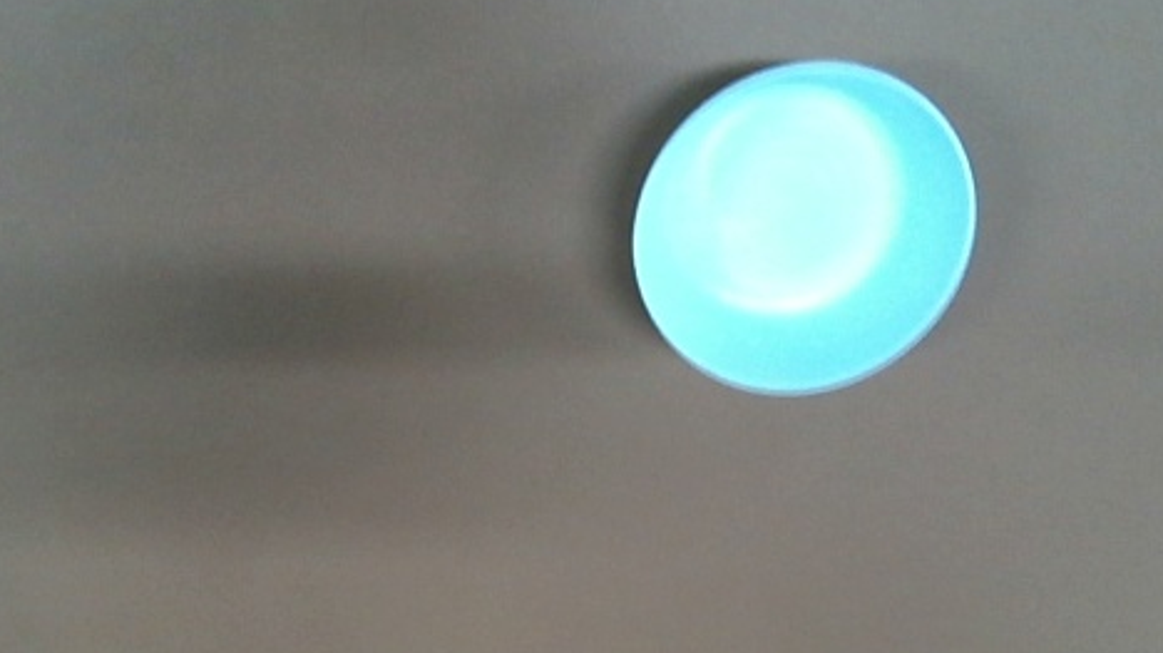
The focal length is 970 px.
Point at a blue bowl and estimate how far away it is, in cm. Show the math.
Pixel: (806, 207)
Opposite edges: (634, 228), (972, 228)
Span in pixels = 972 - 634 = 338 px
Real span ≈ 12.5 cm
Distance = focal length * real span / span in pixels = 970 * 12.5 / 338 = 35.9 cm
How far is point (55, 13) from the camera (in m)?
0.365
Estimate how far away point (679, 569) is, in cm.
47.3
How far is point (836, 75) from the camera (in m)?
0.340
